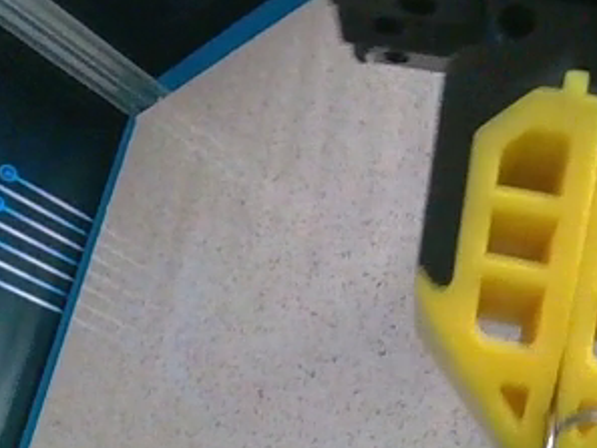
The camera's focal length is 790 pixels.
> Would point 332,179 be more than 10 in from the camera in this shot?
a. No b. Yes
b.
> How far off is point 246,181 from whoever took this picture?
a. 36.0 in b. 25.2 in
b.
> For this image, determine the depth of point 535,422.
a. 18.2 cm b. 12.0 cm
b.
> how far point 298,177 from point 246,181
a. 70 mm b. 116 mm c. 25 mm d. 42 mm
a.
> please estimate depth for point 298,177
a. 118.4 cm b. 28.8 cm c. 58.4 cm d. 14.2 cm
c.
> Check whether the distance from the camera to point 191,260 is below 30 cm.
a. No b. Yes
a.
